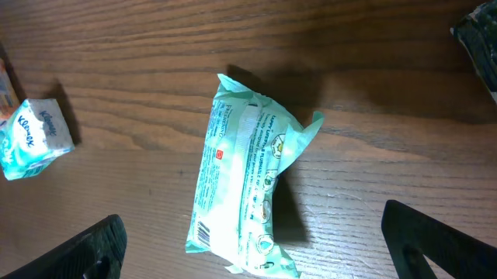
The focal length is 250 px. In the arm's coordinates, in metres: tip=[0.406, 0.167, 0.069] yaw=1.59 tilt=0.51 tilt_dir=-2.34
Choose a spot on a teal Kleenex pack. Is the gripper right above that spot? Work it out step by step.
Teal Kleenex pack: at (35, 136)
Where the gripper would land: (274, 199)
Gap right in the picture: about -0.211 m
Gap up in the picture: about 0.028 m
Picture right, in the arm's axes = (cos(yaw), sin(yaw)) = (cos(1.59), sin(1.59)) = (-0.019, 1.000)
Picture up, in the arm's axes = (-sin(yaw), cos(yaw)) = (-1.000, -0.019)
Move = gap right * picture right + gap up * picture up = -0.211 * (-0.019, 1.000) + 0.028 * (-1.000, -0.019) = (-0.024, -0.212) m
Target = tip + move = (0.406, 0.167) + (-0.024, -0.212) = (0.382, -0.045) m
Distance to move = sqrt((-0.024)^2 + (-0.212)^2) = 0.213 m
Lined up (within 0.02 m)? 0.213 >= 0.02, so no
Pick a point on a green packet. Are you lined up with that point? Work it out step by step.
Green packet: at (258, 139)
Where the gripper would land: (274, 199)
Gap right in the picture: about -0.007 m
Gap up in the picture: about 0.032 m
Picture right, in the arm's axes = (cos(yaw), sin(yaw)) = (cos(1.59), sin(1.59)) = (-0.019, 1.000)
Picture up, in the arm's axes = (-sin(yaw), cos(yaw)) = (-1.000, -0.019)
Move = gap right * picture right + gap up * picture up = -0.007 * (-0.019, 1.000) + 0.032 * (-1.000, -0.019) = (-0.032, -0.008) m
Target = tip + move = (0.406, 0.167) + (-0.032, -0.008) = (0.374, 0.159) m
Distance to move = sqrt((-0.032)^2 + (-0.008)^2) = 0.033 m
Lined up (within 0.02 m)? 0.033 >= 0.02, so no
